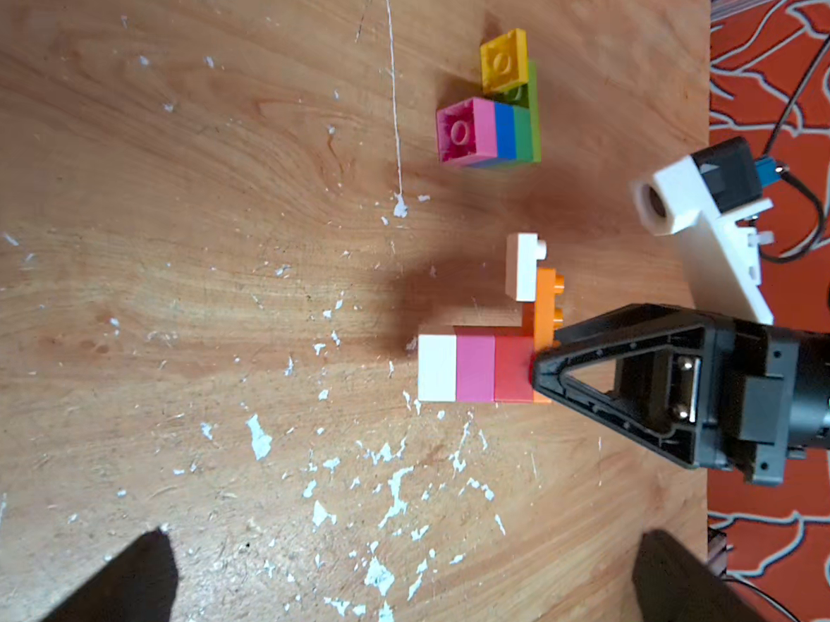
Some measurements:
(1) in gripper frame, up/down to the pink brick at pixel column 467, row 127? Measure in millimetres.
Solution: 38 millimetres up relative to the gripper axis.
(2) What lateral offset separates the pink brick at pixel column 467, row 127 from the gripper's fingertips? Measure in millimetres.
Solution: Just about 40 millimetres right.
